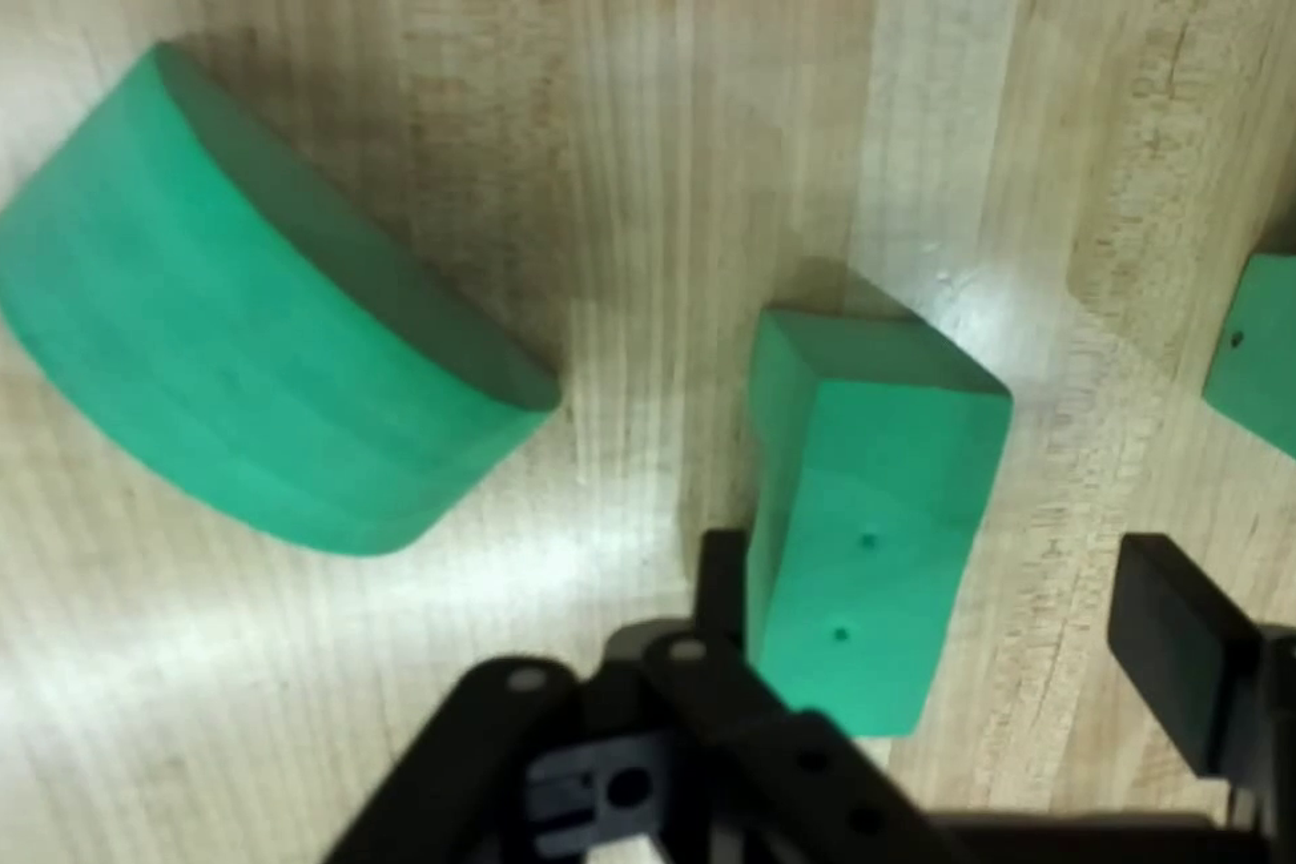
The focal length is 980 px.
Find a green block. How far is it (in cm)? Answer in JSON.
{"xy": [224, 314], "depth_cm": 12.7}
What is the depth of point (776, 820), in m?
0.086
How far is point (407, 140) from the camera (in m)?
0.160
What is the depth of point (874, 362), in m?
0.166
